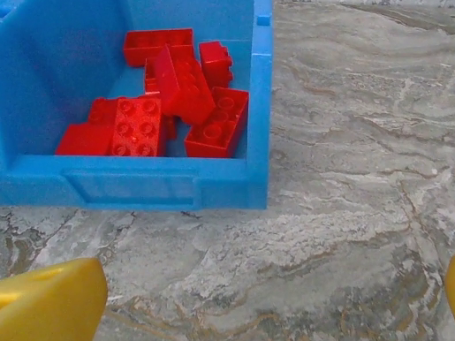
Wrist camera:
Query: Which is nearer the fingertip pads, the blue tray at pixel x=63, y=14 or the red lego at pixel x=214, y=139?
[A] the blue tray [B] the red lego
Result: [B] the red lego
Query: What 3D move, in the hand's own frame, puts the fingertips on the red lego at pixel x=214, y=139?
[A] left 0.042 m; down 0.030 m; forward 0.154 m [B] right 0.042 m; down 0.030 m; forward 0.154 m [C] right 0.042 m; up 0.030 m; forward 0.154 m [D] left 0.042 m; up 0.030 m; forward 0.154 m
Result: [A] left 0.042 m; down 0.030 m; forward 0.154 m
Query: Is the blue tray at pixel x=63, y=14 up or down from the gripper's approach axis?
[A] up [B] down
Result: [A] up
